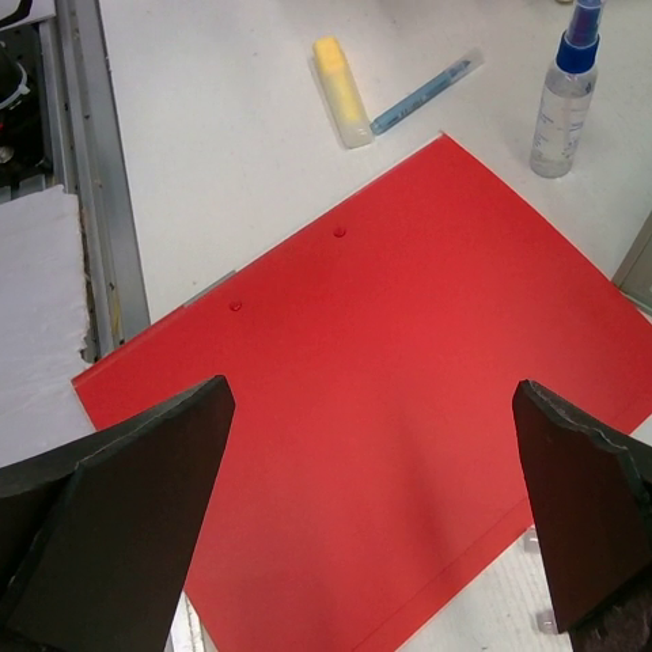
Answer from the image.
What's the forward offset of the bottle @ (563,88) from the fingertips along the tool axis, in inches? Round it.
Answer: 10 in
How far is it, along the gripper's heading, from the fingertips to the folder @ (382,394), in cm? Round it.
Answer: 10 cm
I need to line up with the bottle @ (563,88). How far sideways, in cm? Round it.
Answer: Right: 11 cm
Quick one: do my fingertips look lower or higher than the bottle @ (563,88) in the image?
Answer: Lower
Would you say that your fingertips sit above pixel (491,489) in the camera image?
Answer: Yes
